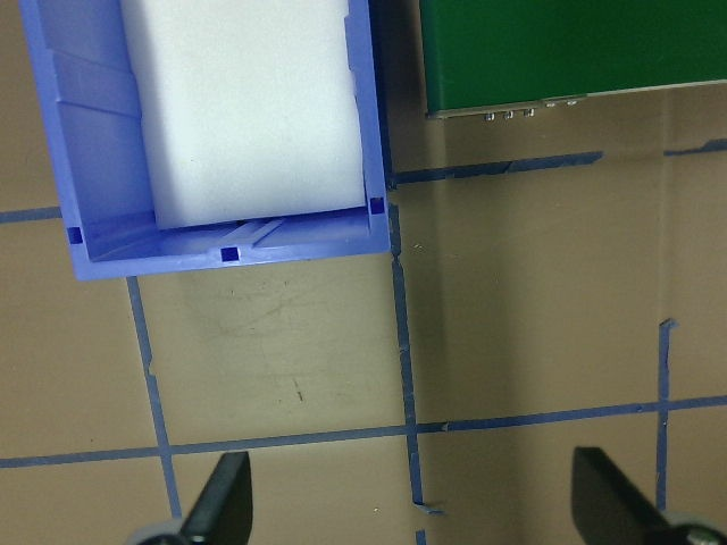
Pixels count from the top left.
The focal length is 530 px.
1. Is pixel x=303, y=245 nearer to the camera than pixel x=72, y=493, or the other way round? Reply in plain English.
Pixel x=303, y=245 sits closer.
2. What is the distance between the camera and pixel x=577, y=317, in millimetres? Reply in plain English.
About 480 millimetres.
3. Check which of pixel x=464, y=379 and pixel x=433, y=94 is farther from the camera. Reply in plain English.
The more distant is pixel x=464, y=379.
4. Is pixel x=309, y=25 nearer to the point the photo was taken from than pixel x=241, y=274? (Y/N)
Y
